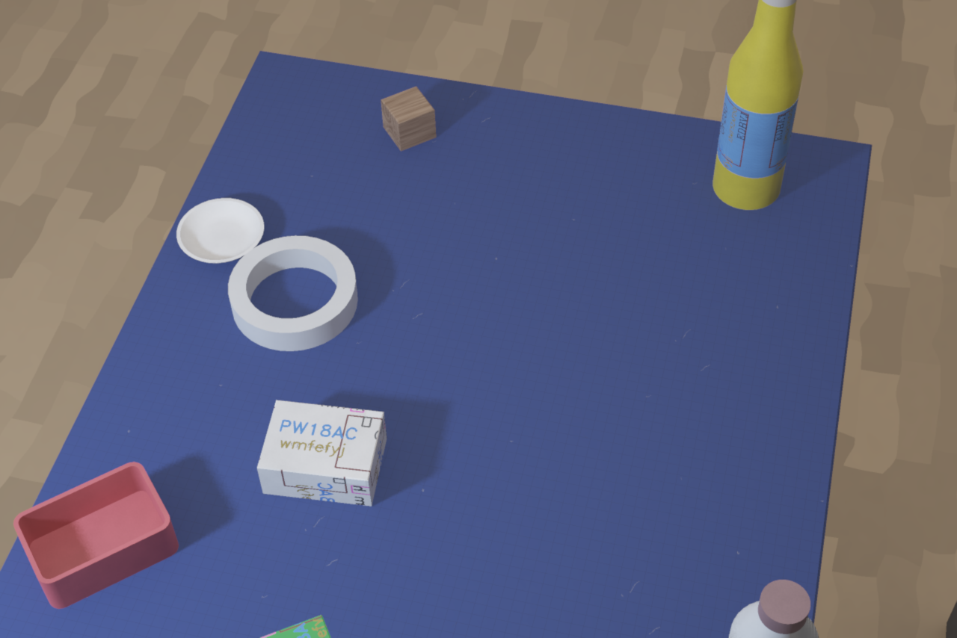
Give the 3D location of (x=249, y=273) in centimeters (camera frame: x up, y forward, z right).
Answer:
(3.8, 127.8, -19.1)

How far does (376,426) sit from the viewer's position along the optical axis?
1.163 metres

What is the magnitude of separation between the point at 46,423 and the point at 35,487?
0.111 metres

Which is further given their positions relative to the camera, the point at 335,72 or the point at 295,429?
the point at 335,72

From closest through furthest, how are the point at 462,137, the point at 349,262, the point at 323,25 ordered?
the point at 349,262 < the point at 462,137 < the point at 323,25

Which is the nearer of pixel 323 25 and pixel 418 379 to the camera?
pixel 418 379

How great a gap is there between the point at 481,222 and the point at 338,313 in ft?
0.556

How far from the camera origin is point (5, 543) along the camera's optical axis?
2111mm

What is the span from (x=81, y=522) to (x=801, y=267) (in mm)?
624

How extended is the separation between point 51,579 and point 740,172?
652 mm

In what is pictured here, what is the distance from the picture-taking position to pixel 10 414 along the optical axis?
224.8cm

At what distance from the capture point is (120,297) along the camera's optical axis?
93.90 inches

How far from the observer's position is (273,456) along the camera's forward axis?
1147mm

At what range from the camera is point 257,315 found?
49.20 inches

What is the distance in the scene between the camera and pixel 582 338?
4.131ft

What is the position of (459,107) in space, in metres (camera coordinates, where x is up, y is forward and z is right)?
(0.198, 1.434, -0.018)

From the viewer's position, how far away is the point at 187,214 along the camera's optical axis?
4.379ft

